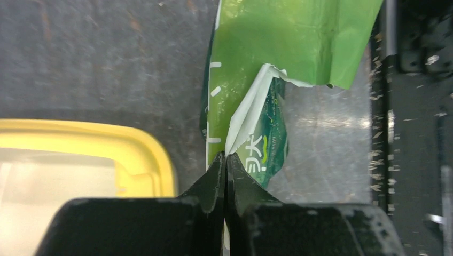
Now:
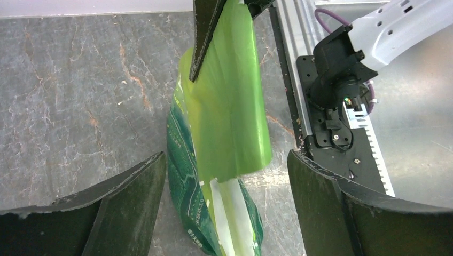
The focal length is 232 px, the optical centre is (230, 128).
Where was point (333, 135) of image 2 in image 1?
[428, 56]
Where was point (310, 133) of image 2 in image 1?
[394, 52]
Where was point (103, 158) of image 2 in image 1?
[144, 65]
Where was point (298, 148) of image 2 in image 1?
[370, 72]
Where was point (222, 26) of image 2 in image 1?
out of view
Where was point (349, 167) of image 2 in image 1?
[440, 102]
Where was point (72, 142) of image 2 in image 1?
[114, 46]
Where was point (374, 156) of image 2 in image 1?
out of view
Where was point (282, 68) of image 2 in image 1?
out of view
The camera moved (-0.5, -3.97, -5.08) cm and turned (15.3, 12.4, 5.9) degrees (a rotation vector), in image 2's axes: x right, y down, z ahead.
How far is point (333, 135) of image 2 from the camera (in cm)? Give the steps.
Same point in image 1: (428, 56)
Lens distortion: small
Corrected for the turn = (428, 56) rotated by (-15.3, -12.4, -5.9) degrees = (343, 111)
Disparity in y = 111 − 135 = -24 px
Pixels from centre = 111 − 128 = -17 px
Depth = (focal length × move down − pixels from centre × move ahead) / disparity = (232 × (-3.97) − (-17) × (-5.08)) / (-24) = (-921.04 − 86.36) / (-24) = -1007.4 / (-24) = 42.0 cm
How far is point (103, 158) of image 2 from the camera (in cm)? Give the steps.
Same point in image 1: (144, 65)
Lens distortion: small
Corrected for the turn = (144, 65) rotated by (-15.3, -12.4, -5.9) degrees = (81, 138)
Disparity in x = 81 − 103 = -22 px
Pixels from centre = 81 − 230 = -149 px
Depth = (focal length × move right − pixels from centre × move ahead) / disparity = (232 × (-0.5) − (-149) × (-5.08)) / (-22) = (-116 − 756.92) / (-22) = -872.92 / (-22) = 39.7 cm
